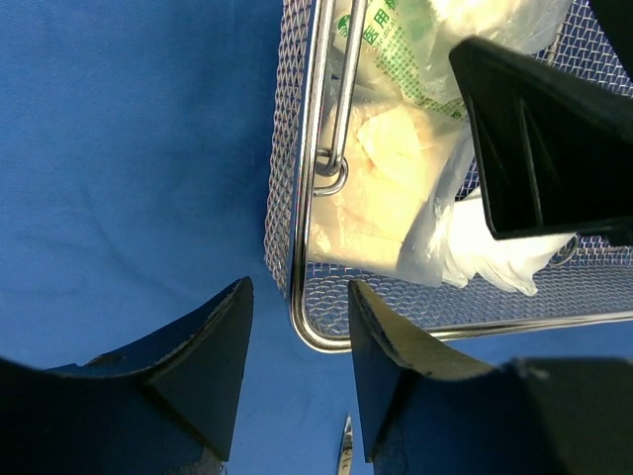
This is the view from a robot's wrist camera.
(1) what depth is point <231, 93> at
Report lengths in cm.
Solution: ~17.6 cm
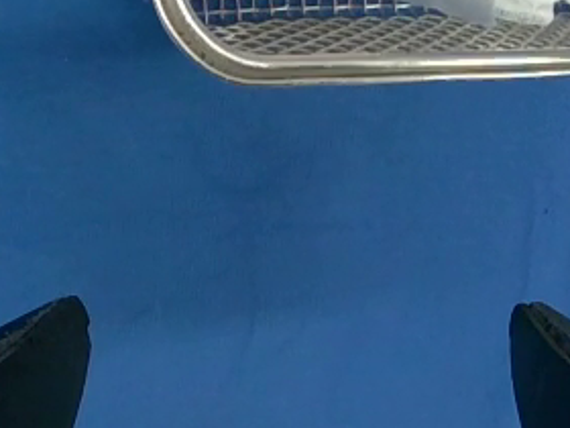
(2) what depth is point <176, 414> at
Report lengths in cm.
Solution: ~27.8 cm
